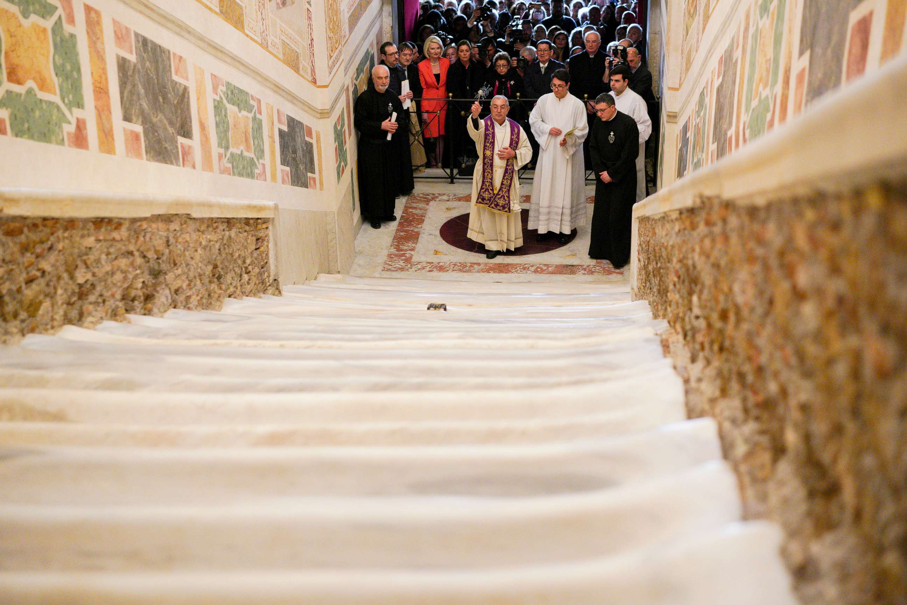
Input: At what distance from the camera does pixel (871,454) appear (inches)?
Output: 111.2 inches or so.
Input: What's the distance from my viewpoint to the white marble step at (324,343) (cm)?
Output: The camera is 401.9 centimetres from the white marble step at (324,343).
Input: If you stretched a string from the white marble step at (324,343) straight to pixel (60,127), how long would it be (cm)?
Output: Estimated: 180.8 centimetres.
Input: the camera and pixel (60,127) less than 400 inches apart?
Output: Yes.
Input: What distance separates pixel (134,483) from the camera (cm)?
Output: About 325.3 centimetres.
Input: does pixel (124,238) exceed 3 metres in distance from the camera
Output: Yes.
